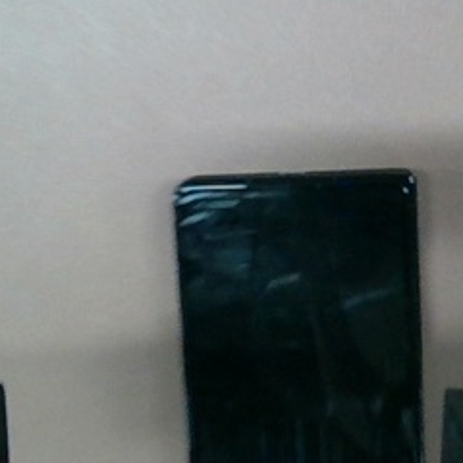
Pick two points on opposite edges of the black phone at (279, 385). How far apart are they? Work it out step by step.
True size: about 6.8 cm
Edge pixels: (187, 389), (420, 381)
Size in pixels = sqrt((420 - 187)^2 + (389 - 381)^2) = 233 px
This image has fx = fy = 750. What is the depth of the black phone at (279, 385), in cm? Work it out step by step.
Distance = focal length * true size / size in pixels = 750 * 6.8 / 233 = 21.9 cm
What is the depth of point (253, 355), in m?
0.22
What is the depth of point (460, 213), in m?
0.22
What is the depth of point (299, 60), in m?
0.22
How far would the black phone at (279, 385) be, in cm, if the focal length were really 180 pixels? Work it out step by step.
Distance = focal length * true size / size in pixels = 180 * 6.8 / 233 = 5.3 cm
